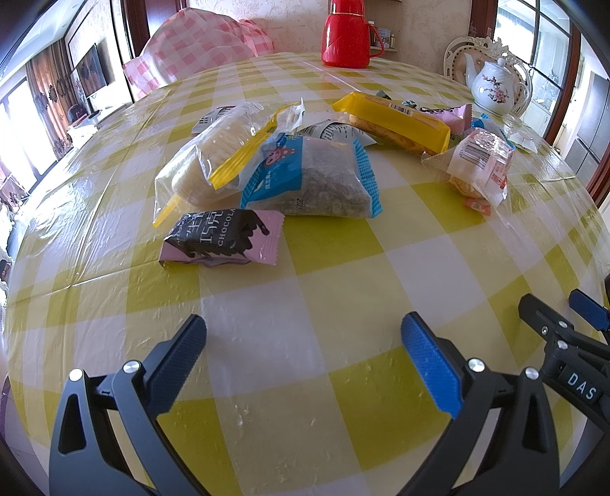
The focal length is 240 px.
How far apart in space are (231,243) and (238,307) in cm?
3.5

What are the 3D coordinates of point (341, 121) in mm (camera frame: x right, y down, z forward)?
(45, -156, 251)

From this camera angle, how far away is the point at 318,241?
145 mm

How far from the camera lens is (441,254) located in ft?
0.456

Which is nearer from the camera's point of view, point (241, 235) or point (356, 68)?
point (241, 235)

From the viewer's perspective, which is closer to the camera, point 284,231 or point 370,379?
point 370,379

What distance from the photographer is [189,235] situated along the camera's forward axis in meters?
0.119

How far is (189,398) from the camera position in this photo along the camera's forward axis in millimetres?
91

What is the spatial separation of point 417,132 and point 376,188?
95mm

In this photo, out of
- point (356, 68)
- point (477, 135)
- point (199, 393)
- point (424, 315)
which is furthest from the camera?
point (356, 68)

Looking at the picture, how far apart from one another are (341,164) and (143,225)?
0.516 feet

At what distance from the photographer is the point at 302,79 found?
385mm

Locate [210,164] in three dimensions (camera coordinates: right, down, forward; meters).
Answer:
(-0.054, -0.050, 0.121)

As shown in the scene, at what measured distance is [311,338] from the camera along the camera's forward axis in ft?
0.364

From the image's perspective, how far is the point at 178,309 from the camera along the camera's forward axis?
0.119 metres

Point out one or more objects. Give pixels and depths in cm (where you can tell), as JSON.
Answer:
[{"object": "red thermos", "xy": [346, 34]}, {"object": "clear cake pack", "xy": [480, 160]}, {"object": "long yellow pack", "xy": [396, 118], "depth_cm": 17.8}, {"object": "blue-edged seed bag", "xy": [316, 179], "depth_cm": 13.0}, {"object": "yellow-checked table", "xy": [335, 267], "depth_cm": 13.5}, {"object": "pink-and-black chocolate pack", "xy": [224, 238], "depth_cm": 11.3}]

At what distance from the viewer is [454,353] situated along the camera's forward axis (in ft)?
0.231

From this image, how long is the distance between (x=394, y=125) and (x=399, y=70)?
0.604 meters
